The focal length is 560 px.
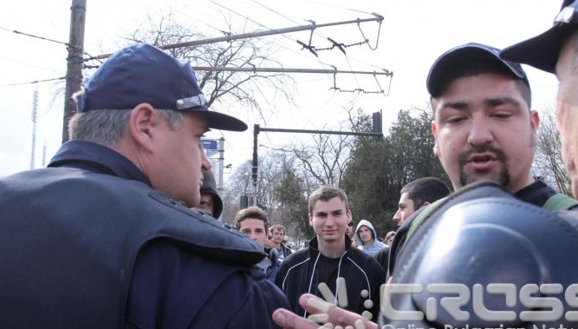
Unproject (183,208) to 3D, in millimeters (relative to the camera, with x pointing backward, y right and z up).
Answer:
(-1745, -332, -139)

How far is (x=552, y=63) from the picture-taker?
1.39 metres

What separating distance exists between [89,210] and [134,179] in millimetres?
351

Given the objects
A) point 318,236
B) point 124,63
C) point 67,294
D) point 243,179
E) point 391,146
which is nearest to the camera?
point 67,294

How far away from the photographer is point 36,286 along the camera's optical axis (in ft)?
4.95

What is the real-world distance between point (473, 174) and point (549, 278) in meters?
1.73

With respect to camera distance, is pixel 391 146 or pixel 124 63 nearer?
pixel 124 63

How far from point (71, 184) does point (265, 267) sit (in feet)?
17.4

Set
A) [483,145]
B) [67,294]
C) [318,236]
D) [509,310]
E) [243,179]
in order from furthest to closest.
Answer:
[243,179] → [318,236] → [483,145] → [67,294] → [509,310]

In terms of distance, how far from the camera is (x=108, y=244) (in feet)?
5.06

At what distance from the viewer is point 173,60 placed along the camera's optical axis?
217 centimetres

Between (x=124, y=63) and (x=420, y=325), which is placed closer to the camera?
(x=420, y=325)

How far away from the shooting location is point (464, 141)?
99.4 inches

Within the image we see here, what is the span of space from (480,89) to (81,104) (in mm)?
1701

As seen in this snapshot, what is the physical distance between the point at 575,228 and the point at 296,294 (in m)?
4.41

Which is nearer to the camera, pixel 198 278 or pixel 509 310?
pixel 509 310

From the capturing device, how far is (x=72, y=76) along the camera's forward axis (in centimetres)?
1078

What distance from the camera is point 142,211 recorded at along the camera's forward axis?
163 cm

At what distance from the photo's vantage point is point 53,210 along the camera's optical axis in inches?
63.3

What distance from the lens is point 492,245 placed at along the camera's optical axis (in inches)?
31.3

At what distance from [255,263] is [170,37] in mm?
22905

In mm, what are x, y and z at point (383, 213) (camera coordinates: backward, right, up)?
(-34324, 5834, -2999)

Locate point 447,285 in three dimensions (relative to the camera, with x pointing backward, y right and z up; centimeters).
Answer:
(-80, 23, -17)
